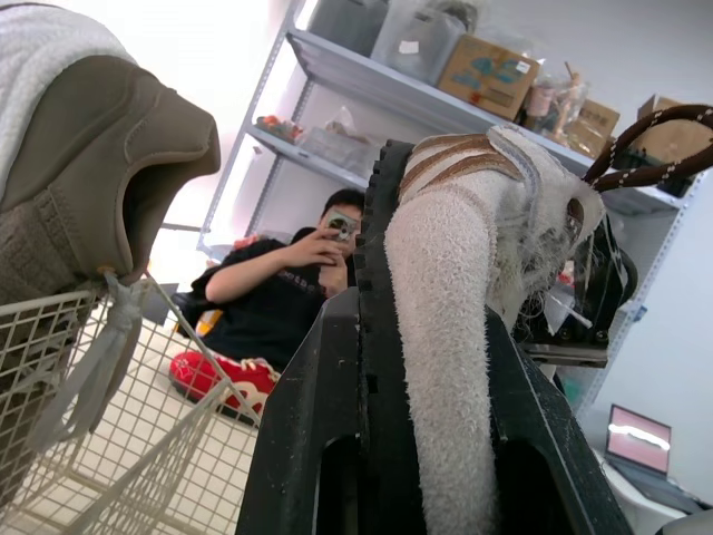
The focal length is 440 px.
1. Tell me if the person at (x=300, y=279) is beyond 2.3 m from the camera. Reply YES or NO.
NO
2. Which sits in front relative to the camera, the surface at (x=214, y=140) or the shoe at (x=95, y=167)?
The shoe at (x=95, y=167) is in front.
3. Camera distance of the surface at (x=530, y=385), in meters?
Estimated at 0.063 m.
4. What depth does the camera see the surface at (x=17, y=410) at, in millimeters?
Roughly 230 mm from the viewpoint.
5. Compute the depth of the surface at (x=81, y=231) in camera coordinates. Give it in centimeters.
I'd say 19.5 cm.
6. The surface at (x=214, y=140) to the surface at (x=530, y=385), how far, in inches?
8.3 in
